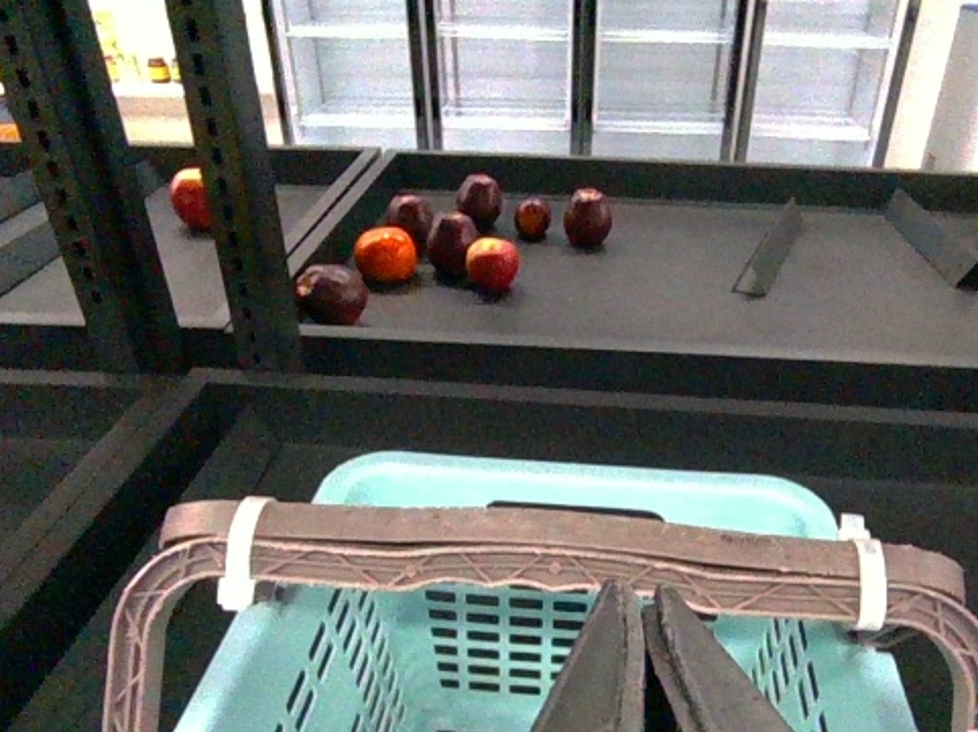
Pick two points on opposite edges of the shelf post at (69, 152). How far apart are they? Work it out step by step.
Real span ≈ 8.2 cm
Edge pixels: (34, 164), (125, 135)
Apparent span = sqrt((125 - 34)^2 + (164 - 135)^2) = 96 px
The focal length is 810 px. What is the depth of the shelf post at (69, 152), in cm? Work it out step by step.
Depth = focal length * real span / apparent span = 810 * 8.2 / 96 = 69.2 cm
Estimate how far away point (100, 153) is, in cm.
73.8
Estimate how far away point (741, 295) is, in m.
1.15
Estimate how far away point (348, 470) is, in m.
0.47
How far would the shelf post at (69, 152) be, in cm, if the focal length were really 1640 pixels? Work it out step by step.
Depth = focal length * real span / apparent span = 1640 * 8.2 / 96 = 140.1 cm
